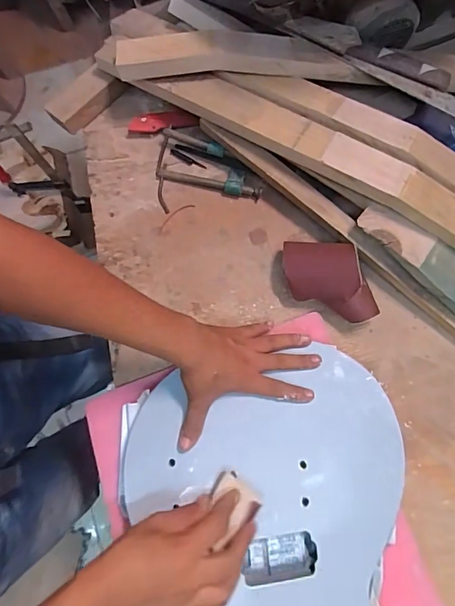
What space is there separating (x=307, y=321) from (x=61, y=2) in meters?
1.586

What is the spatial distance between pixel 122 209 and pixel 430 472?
570mm

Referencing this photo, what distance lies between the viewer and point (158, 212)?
65.6cm

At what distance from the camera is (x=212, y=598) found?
456 millimetres

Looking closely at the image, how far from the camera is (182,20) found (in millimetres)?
621

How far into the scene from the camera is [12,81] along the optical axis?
4.918 ft

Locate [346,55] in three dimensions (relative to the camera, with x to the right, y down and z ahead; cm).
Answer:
(17.9, -37.7, 56.2)

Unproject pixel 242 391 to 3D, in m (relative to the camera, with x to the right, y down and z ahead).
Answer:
(0.022, 0.096, 0.527)

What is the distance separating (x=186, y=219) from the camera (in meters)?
0.656

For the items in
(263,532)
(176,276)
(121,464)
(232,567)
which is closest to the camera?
(232,567)

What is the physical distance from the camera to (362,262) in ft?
1.980

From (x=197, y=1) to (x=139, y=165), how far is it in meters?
0.275

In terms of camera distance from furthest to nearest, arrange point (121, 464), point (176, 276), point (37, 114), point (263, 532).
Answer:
1. point (37, 114)
2. point (176, 276)
3. point (121, 464)
4. point (263, 532)

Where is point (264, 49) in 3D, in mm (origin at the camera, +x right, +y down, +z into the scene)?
(54, -376, 559)

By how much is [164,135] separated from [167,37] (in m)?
0.147

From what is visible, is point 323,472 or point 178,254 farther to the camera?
point 178,254

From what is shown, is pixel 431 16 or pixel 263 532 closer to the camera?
pixel 263 532

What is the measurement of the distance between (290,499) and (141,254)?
38.0cm

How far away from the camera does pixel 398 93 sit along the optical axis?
595mm

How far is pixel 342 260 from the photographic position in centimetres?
54.1

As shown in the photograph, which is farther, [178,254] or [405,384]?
[178,254]

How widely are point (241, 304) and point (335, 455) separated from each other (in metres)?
0.229

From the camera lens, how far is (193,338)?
0.474 meters
